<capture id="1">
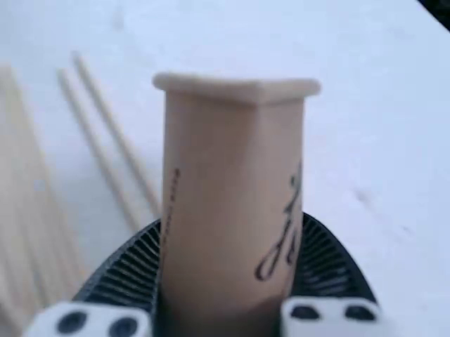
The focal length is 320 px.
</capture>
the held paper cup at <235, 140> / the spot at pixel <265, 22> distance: 22 cm
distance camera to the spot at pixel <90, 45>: 23 cm
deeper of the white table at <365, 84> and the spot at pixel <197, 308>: the white table at <365, 84>
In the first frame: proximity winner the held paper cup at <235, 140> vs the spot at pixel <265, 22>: the held paper cup at <235, 140>
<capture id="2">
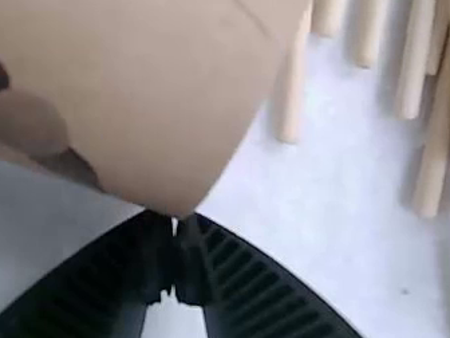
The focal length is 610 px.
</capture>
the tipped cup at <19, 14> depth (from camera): 8 cm
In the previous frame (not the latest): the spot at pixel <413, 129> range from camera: 25 cm
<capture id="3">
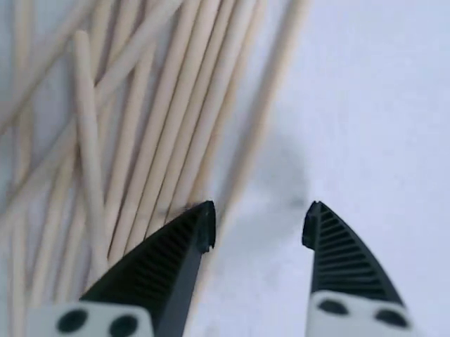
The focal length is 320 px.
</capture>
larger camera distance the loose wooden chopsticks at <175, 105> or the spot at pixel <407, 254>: the spot at pixel <407, 254>
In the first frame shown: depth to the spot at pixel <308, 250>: 10 cm
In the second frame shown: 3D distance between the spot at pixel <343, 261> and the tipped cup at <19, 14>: 11 cm
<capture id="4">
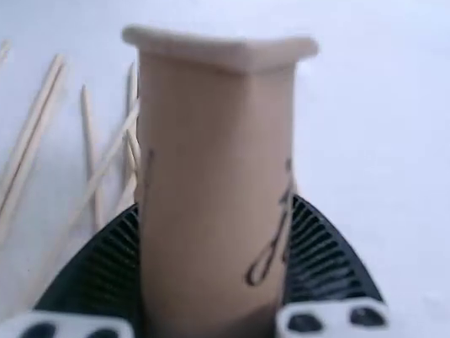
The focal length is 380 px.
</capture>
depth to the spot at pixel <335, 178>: 28 cm
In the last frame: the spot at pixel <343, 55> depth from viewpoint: 38 cm
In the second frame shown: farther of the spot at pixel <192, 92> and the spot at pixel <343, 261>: the spot at pixel <343, 261>
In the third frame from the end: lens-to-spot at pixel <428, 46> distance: 16 cm
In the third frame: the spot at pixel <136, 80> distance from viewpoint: 12 cm
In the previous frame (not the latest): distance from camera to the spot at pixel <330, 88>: 12 cm
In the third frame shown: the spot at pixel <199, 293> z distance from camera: 16 cm
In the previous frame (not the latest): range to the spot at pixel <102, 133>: 13 cm
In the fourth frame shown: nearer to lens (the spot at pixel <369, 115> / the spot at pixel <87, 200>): the spot at pixel <87, 200>
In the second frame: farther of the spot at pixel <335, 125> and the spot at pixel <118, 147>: the spot at pixel <335, 125>
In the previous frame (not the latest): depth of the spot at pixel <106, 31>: 12 cm
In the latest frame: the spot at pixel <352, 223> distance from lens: 26 cm
